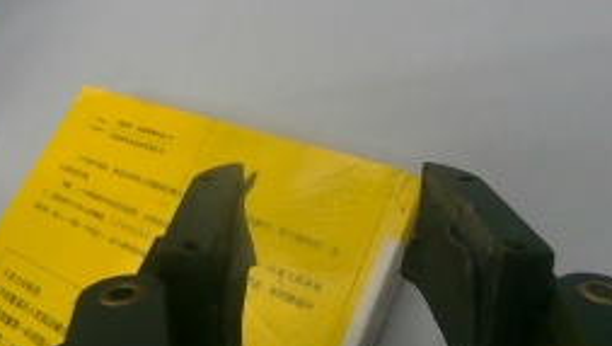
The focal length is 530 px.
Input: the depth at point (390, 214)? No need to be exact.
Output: 15 cm.
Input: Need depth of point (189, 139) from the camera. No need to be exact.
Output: 18 cm.
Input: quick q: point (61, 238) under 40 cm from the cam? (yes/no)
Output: Yes.
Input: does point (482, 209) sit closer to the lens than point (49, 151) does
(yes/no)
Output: Yes.
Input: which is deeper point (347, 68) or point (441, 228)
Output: Point (347, 68).
